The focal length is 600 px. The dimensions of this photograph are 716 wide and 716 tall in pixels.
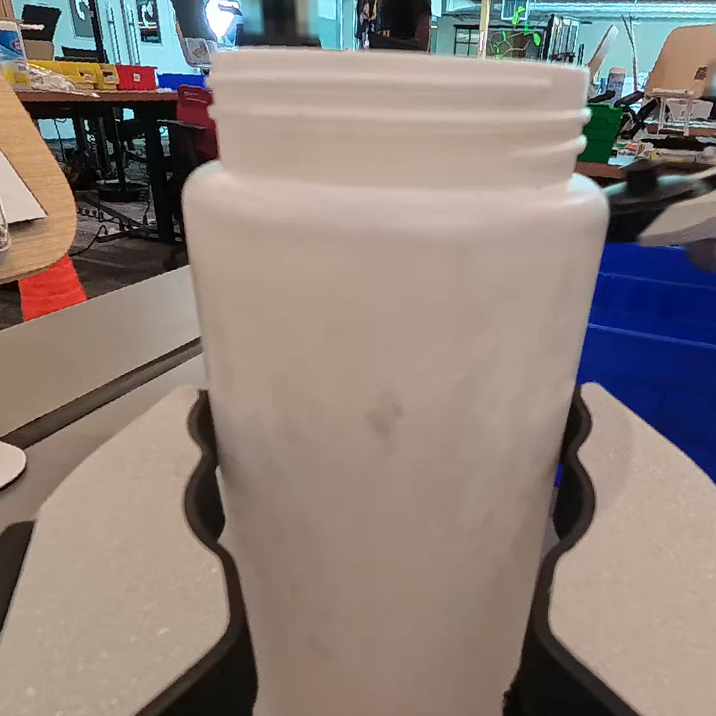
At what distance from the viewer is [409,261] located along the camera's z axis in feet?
0.268

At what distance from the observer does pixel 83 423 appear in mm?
399

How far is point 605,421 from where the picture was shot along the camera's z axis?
0.107m

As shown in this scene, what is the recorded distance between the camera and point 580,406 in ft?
0.367

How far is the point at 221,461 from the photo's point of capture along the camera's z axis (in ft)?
0.384

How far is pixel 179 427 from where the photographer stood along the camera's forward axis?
0.110m

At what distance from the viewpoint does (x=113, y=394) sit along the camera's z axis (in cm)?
43.8

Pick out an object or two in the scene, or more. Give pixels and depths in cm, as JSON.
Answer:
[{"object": "upright white bottle", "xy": [389, 338], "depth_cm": 8.6}, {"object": "blue bin", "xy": [680, 377], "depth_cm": 27.4}]

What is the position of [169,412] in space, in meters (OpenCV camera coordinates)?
(-0.035, 0.011, 0.114)

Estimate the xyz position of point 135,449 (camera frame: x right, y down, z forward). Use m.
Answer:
(-0.038, 0.017, 0.105)

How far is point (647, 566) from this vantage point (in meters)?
0.075
